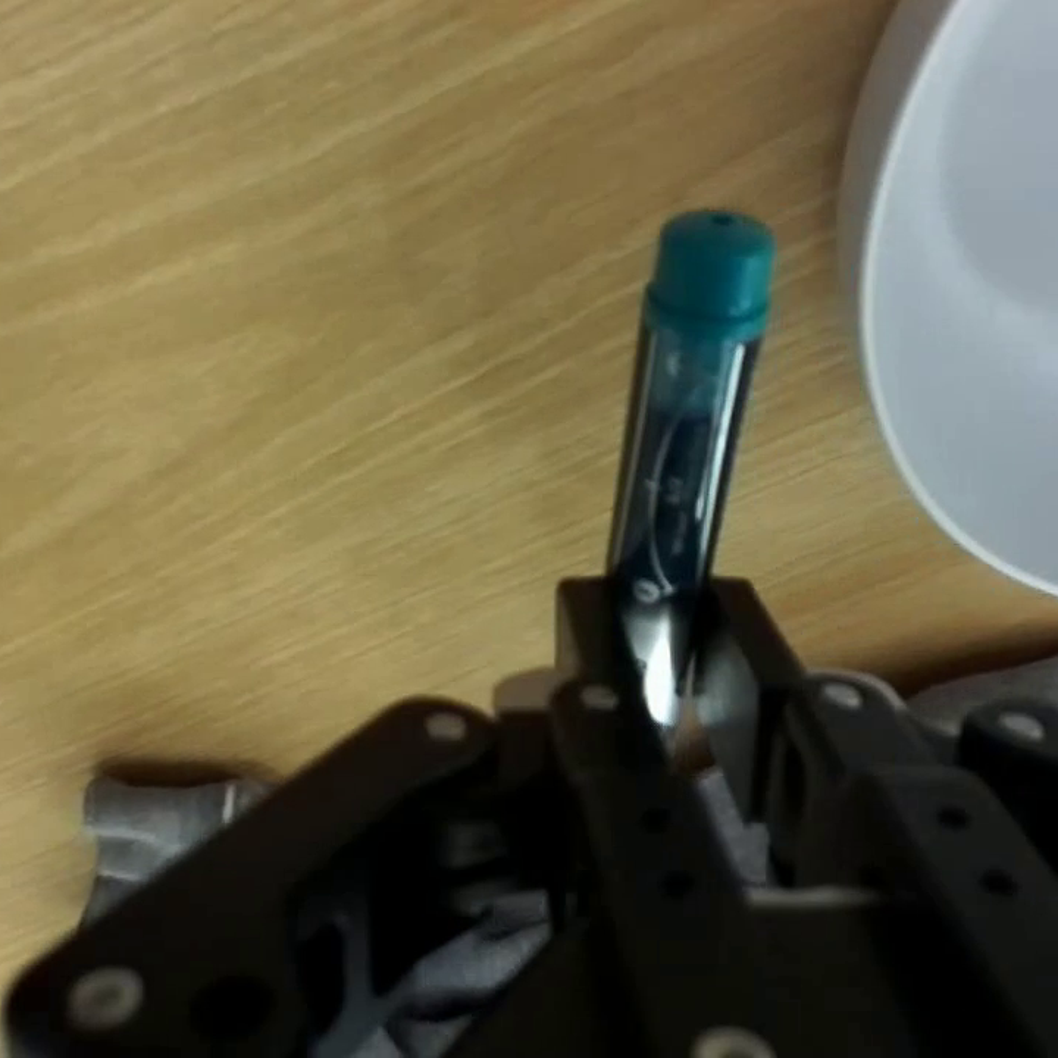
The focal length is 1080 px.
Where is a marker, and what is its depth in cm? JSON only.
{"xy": [706, 296], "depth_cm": 13.3}
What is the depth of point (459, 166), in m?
0.234
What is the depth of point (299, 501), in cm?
28.1
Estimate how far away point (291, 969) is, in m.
0.088
